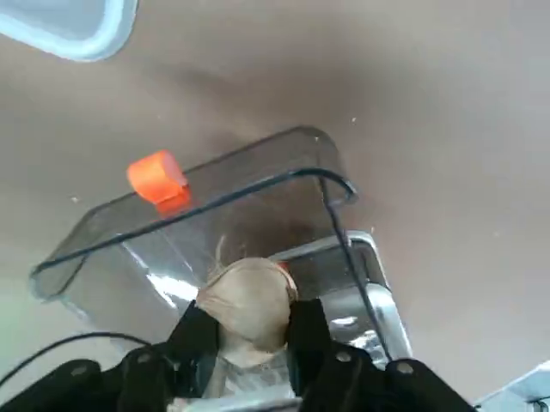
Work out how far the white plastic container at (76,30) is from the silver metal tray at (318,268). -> 18.8 cm.
